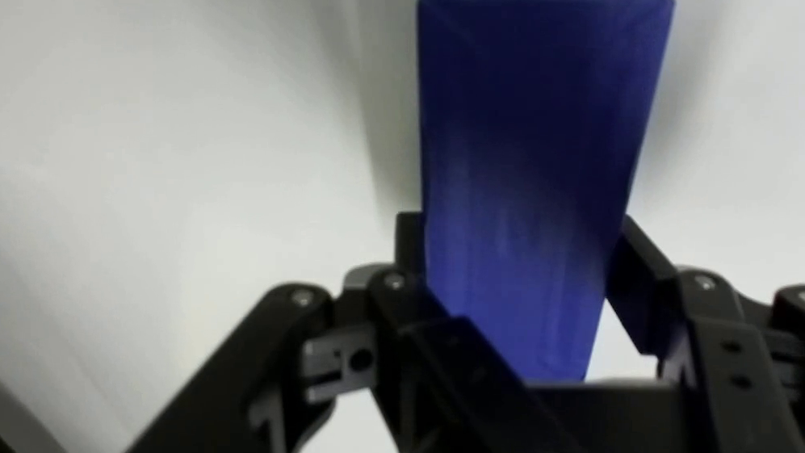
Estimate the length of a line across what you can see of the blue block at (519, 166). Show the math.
Physical size: about 5.1 cm
Endpoints: (421, 165), (635, 168)
Size in the image = sqrt((635 - 421)^2 + (168 - 165)^2) = 214 px
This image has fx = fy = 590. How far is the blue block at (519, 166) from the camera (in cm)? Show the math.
Distance = focal length * physical size / size in the image = 590 * 5.1 / 214 = 14.1 cm
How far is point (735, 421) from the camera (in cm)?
7.7
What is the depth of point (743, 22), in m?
0.14
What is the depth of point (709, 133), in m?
0.16
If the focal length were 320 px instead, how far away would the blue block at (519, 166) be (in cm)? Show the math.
Distance = focal length * physical size / size in the image = 320 * 5.1 / 214 = 7.6 cm
